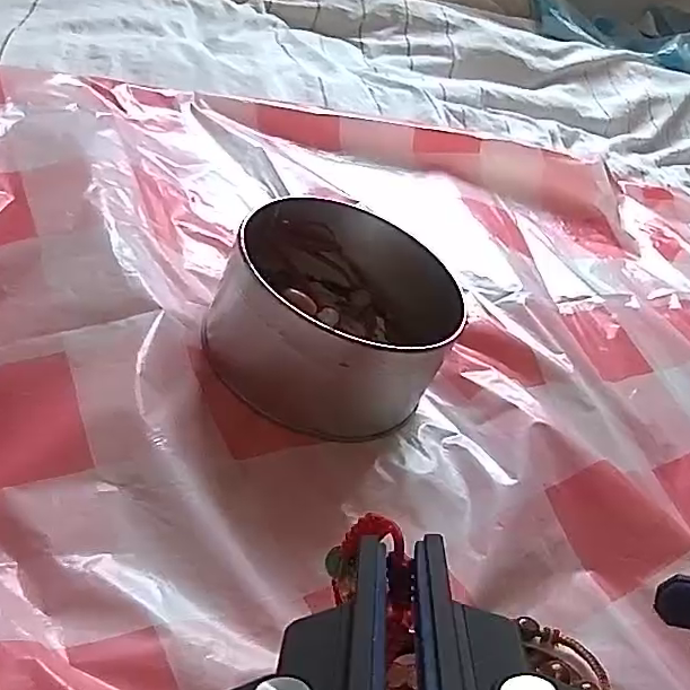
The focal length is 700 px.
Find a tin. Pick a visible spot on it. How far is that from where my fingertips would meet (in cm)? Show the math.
Where the fingertips would meet: pixel (385, 563), depth ≈ 13.1 cm
Tin: pixel (332, 337), depth ≈ 23.7 cm
Ahead = object depth - fingertip depth = 23.7 - 13.1 = 10.6 cm
Right of the fingertips ≈ -1.8 cm
Down from the fingertips ≈ -5.0 cm
Straight-line distance = √(ahead² + right² + down²) = √(10.6² + (-1.8)² + (-5.0)²) = 11.9 cm
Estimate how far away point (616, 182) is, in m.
0.633
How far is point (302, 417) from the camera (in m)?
0.260
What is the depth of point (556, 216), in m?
0.526
